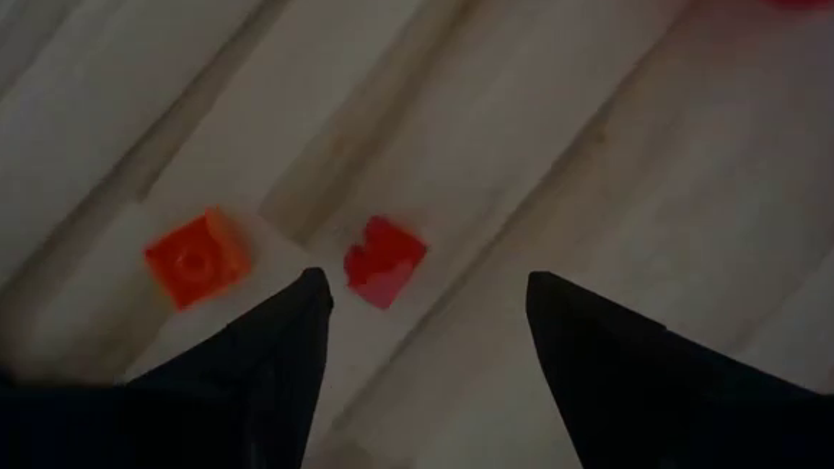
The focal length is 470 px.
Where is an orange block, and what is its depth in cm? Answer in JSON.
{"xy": [198, 256], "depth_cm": 19.1}
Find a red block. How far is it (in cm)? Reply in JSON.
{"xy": [385, 259], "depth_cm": 18.9}
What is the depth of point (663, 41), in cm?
21.2
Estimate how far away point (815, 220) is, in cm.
22.8
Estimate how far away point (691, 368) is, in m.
0.063
